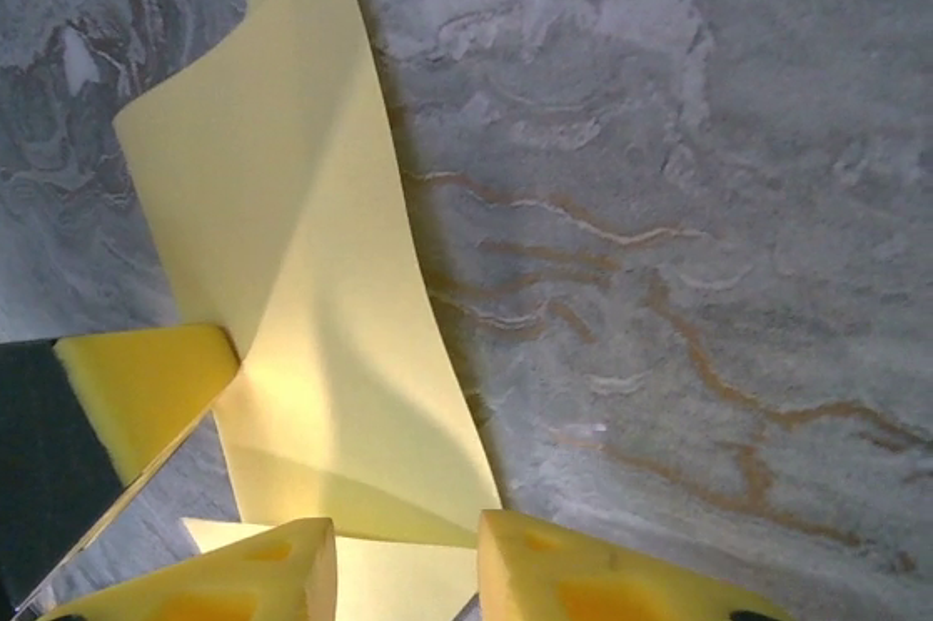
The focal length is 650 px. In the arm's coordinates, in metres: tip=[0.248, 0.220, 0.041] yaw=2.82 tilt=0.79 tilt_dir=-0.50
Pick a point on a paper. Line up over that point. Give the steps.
Paper: pixel (259, 154)
Going straight down, the gripper lands at: (518, 467)
Gap right in the picture: about -0.065 m
Gap up in the picture: about 0.050 m
Picture right, in the arm's axes = (cos(yaw), sin(yaw)) = (cos(2.82), sin(2.82)) = (-0.949, 0.316)
Picture up, in the arm's axes = (-sin(yaw), cos(yaw)) = (-0.316, -0.949)
Move = gap right * picture right + gap up * picture up = -0.065 * (-0.949, 0.316) + 0.050 * (-0.316, -0.949) = (0.046, -0.068) m
New position = tip + move = (0.248, 0.220) + (0.046, -0.068) = (0.294, 0.152) m
Distance to move = sqrt(0.046^2 + (-0.068)^2) = 0.082 m
Already lined up (within 0.02 m)? 0.082 >= 0.02, so no
